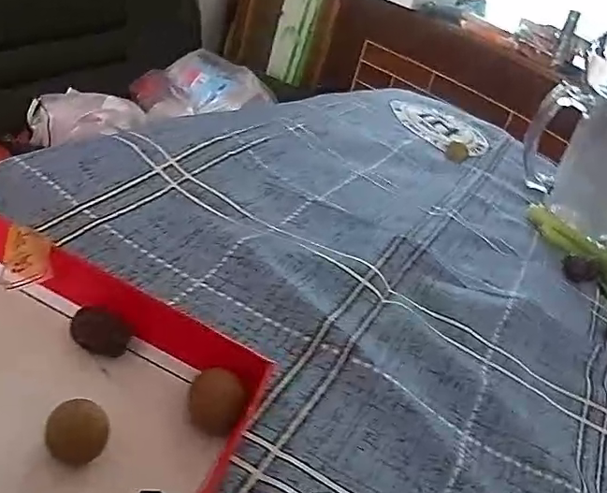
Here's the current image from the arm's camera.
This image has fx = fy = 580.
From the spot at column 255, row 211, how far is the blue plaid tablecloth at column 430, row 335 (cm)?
roughly 13.5 centimeters
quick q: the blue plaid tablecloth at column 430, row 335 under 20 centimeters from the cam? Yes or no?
no
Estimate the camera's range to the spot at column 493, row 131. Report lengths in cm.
roughly 70.3 centimeters
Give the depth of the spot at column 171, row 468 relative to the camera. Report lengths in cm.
roughly 19.0 centimeters
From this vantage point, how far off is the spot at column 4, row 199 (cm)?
roughly 29.4 centimeters
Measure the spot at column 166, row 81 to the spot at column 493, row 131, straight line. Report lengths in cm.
roughly 59.7 centimeters
